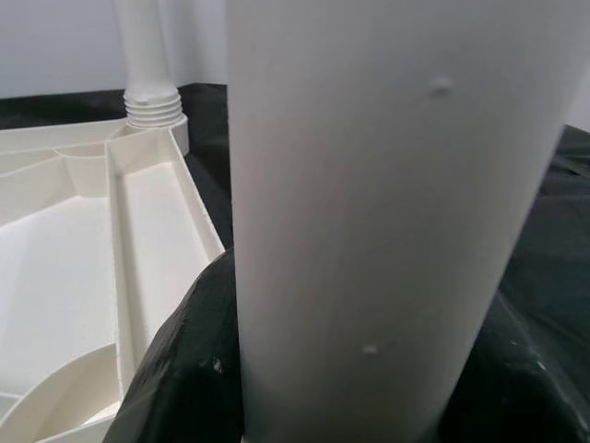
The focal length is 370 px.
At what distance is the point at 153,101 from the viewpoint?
0.379 meters

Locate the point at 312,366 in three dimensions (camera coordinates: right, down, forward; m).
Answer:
(0.003, 0.022, 0.054)

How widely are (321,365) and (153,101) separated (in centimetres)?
38.4

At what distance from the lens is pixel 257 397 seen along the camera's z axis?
0.060m

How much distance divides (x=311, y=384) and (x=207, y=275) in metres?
0.026

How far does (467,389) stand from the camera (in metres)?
0.057

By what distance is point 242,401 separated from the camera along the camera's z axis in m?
0.063

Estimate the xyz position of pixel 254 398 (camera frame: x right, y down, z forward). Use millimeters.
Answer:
(-6, 29, 61)

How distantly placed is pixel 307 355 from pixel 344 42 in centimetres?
4.2

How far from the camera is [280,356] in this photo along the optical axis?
0.055 meters

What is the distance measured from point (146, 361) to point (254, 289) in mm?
22

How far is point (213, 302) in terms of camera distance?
62 mm

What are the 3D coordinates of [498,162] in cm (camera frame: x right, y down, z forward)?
(2.7, -0.7, 4.9)

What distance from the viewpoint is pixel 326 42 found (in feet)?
0.146

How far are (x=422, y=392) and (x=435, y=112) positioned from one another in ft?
0.133

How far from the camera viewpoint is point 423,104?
0.045m

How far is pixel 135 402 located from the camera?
5.5cm
